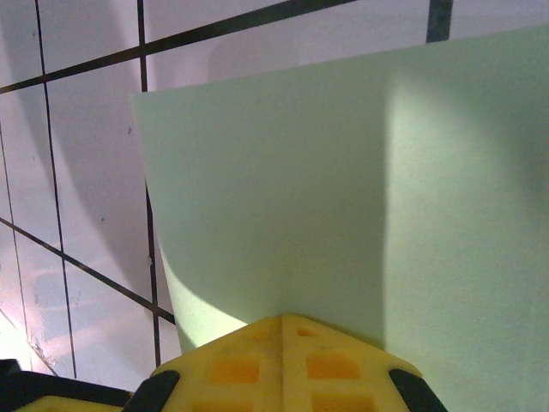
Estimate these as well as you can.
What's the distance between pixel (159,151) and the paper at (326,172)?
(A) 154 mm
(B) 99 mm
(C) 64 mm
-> C
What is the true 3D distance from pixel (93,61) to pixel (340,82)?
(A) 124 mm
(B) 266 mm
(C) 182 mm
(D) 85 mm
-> A
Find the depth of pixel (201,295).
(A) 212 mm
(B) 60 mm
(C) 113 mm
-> C
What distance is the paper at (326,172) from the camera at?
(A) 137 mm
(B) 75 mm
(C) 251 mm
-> B
